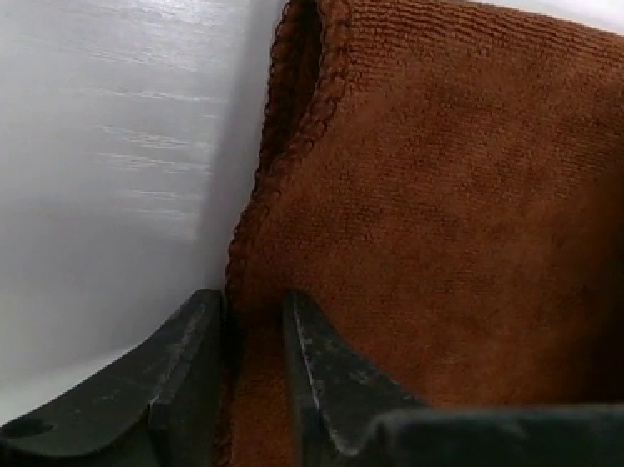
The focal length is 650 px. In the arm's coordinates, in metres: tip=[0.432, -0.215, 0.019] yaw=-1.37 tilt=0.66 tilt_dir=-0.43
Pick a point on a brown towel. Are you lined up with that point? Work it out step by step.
Brown towel: pixel (484, 177)
Going straight down, the gripper lands at: (251, 298)
Error right in the image ≈ 0.059 m
Error up in the image ≈ 0.023 m
Image right, in the arm's axes = (cos(yaw), sin(yaw)) = (cos(-1.37), sin(-1.37)) = (0.199, -0.980)
Image up, in the arm's axes = (-sin(yaw), cos(yaw)) = (0.980, 0.199)
Move = error right · image right + error up · image up = 0.059 · (0.199, -0.980) + 0.023 · (0.980, 0.199) = (0.034, -0.053) m
Goal = tip + move = (0.432, -0.215) + (0.034, -0.053) = (0.466, -0.268) m
Length of the move = √(0.034² + (-0.053)²) = 0.063 m
Lined up (within 0.02 m)? 0.063 ≥ 0.02, so no
